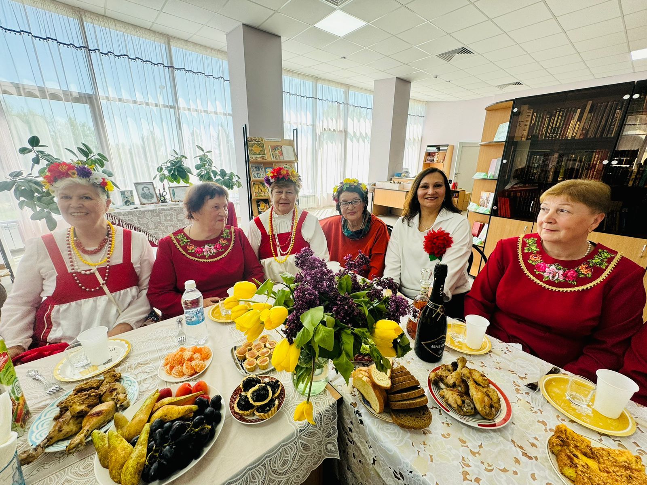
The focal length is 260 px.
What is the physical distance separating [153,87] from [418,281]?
188 inches

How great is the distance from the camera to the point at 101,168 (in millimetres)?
3420

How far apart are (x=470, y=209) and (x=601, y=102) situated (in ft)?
5.29

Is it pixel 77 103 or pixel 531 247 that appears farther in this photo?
pixel 77 103

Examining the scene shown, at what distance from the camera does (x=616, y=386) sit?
0.71m

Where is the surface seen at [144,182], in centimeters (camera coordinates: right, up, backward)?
(-240, 81, -345)

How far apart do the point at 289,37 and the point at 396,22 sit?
1.54 m

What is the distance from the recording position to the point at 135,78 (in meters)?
3.79

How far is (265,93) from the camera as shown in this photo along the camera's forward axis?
385 cm

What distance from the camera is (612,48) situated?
383 centimetres

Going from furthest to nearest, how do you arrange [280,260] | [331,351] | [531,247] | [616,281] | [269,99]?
[269,99] → [280,260] → [531,247] → [616,281] → [331,351]

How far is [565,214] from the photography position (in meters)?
1.16

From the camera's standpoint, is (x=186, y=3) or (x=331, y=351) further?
(x=186, y=3)

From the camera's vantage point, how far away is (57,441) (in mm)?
634

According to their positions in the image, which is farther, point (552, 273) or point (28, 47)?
point (28, 47)

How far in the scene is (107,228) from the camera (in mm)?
1440

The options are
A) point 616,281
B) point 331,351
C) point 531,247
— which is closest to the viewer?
point 331,351

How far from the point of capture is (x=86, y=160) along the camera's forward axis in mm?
2961

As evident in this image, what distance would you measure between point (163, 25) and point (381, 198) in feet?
16.9

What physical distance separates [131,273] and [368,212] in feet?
5.58

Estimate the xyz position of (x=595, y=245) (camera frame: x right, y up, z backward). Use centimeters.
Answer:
(128, -2, -121)

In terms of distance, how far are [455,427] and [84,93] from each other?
5.18 metres

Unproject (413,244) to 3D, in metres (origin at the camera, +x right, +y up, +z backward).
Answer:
(0.62, -0.02, -1.78)
